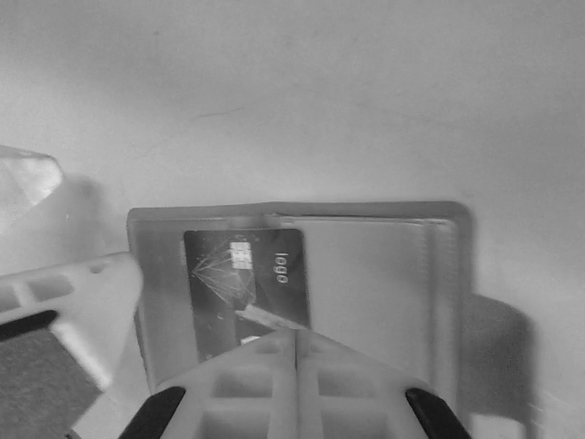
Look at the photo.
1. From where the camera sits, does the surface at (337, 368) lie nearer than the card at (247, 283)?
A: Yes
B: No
A
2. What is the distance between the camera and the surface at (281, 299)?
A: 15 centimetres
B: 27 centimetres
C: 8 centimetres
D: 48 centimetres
A
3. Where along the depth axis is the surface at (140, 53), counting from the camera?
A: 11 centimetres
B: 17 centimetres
B
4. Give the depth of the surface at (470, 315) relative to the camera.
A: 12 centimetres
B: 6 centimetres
A
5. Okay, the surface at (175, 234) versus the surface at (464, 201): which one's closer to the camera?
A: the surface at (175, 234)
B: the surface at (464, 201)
B
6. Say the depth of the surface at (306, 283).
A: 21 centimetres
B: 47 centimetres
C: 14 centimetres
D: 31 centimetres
C
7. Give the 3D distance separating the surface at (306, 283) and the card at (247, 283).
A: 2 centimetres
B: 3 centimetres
B
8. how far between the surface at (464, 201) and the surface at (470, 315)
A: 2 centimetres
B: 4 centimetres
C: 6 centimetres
B
